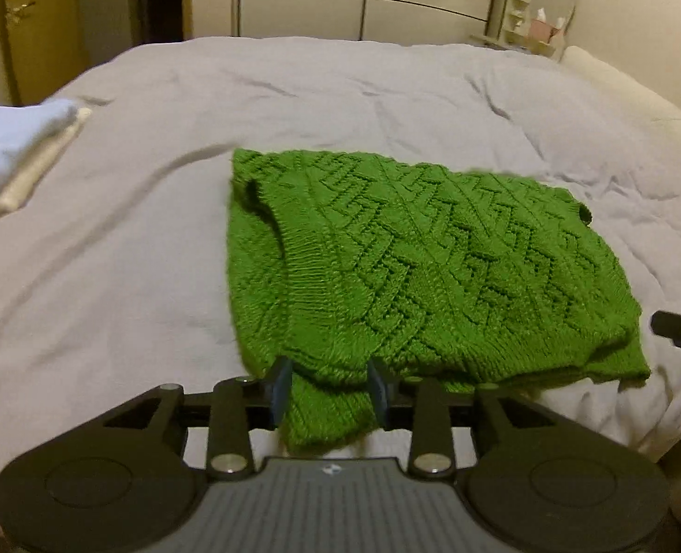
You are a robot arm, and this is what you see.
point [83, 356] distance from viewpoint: 17.9 cm
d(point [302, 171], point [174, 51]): 87.3 cm
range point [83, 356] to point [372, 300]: 19.9 cm
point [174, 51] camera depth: 77.1 cm
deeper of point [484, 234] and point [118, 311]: Point [484, 234]
